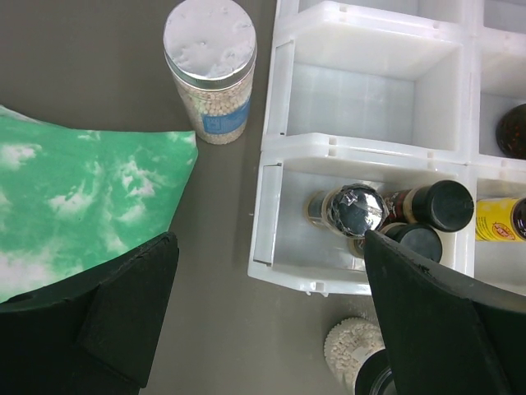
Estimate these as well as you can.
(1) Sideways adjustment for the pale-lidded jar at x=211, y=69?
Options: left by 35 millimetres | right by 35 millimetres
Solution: left by 35 millimetres
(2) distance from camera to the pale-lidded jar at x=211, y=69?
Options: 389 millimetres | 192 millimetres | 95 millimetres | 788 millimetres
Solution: 192 millimetres
